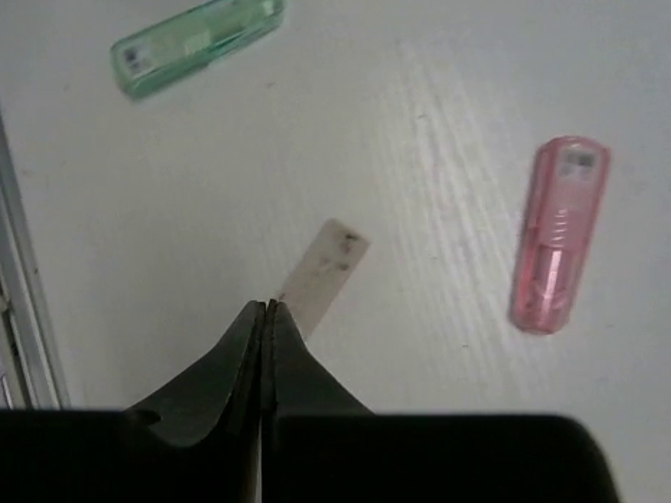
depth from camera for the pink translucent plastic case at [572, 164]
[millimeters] 237
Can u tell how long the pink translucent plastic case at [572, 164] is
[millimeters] 86
